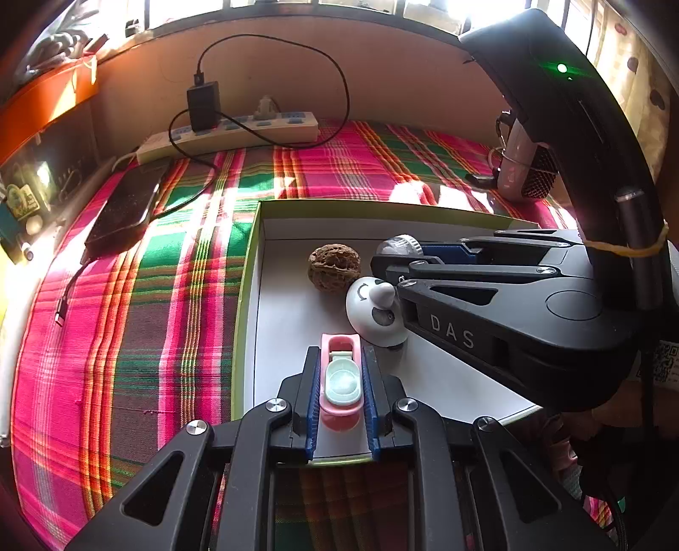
Input: Width across the brown walnut located at (334, 266), please. (in cm) Leave out the unit.
Output: 3.0
Input: Of the shallow green-rimmed white box located at (251, 271) and the black phone located at (123, 208), which is a longer way from the camera?
Output: black phone
Input: Can you tell me whether the white round knob-topped toy located at (376, 312) or the black charger located at (204, 104) is closer to the camera?
Output: white round knob-topped toy
Input: Any idea how far the brown walnut located at (334, 266) is from the white power strip located at (229, 136)? (in cm) Leave out the unit.
Output: 25.9
Input: Which of the two, the brown walnut located at (334, 266) or the white power strip located at (229, 136), is further from the camera?
Output: white power strip
